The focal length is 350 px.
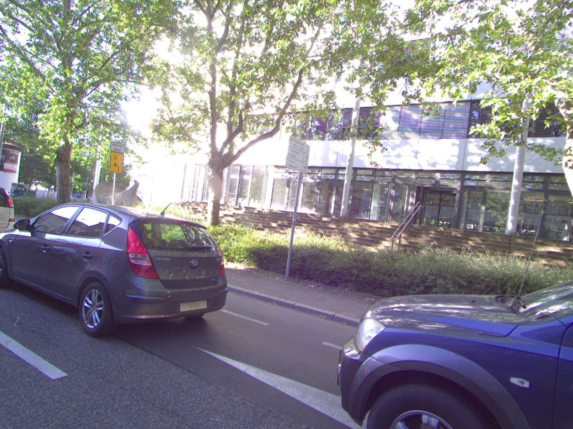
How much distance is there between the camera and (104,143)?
2338 cm

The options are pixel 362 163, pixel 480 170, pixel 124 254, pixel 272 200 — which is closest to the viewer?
pixel 124 254

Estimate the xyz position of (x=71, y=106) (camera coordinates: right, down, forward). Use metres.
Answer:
(-10.08, -4.87, 16.73)

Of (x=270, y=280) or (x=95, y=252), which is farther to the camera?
(x=270, y=280)

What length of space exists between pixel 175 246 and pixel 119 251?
669 mm

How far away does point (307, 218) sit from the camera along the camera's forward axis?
18.7 m

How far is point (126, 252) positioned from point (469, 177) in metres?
24.0

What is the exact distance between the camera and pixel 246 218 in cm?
1983

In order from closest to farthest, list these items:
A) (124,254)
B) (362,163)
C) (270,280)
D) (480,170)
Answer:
1. (124,254)
2. (270,280)
3. (480,170)
4. (362,163)

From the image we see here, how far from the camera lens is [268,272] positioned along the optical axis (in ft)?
32.1

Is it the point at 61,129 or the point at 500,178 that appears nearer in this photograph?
the point at 61,129

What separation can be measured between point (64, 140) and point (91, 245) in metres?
15.7

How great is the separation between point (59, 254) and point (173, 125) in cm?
794

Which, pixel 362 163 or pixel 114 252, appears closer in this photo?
pixel 114 252

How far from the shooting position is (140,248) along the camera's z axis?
4.12 meters

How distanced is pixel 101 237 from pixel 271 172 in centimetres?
2280

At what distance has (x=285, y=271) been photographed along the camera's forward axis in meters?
9.55

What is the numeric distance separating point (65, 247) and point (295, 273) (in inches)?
234

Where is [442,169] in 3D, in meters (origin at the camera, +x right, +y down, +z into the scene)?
(8.67, -2.37, 19.64)

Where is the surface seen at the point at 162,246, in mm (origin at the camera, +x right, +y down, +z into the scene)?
(-1479, 366, 4228)

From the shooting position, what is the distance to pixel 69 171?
17361 millimetres

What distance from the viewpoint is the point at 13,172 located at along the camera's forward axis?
24654 millimetres

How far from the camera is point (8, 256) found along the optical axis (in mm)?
5181
